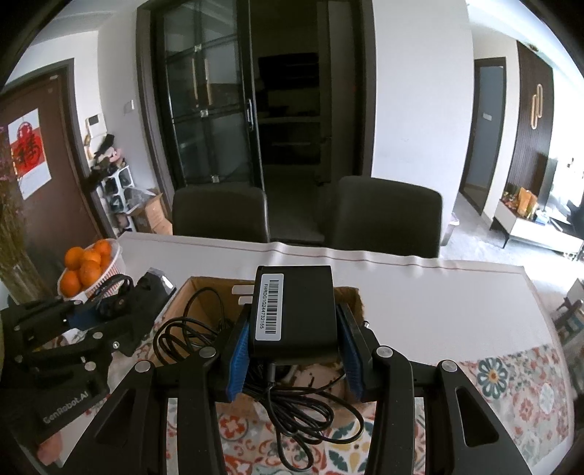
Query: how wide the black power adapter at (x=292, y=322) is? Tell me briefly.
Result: Somewhere near 4.1 centimetres.
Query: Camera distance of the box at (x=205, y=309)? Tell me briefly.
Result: Roughly 32.7 centimetres from the viewpoint.
